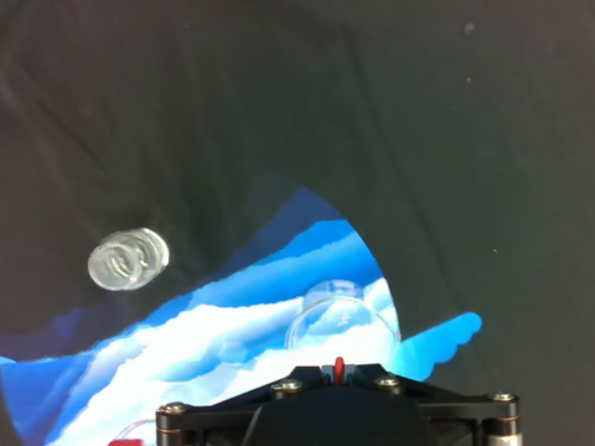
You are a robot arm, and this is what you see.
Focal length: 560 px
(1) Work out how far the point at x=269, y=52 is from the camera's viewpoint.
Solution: 19.6 inches.
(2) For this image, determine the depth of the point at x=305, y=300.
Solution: 20.4 inches.
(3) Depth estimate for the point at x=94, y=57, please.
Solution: 19.8 inches.
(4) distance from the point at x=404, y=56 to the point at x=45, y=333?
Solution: 16.1 inches.
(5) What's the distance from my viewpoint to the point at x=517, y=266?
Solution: 20.0 inches.
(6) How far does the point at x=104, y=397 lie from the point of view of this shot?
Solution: 21.0 inches.
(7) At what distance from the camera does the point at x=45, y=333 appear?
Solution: 20.8 inches.
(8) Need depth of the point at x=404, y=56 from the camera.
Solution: 19.5 inches.
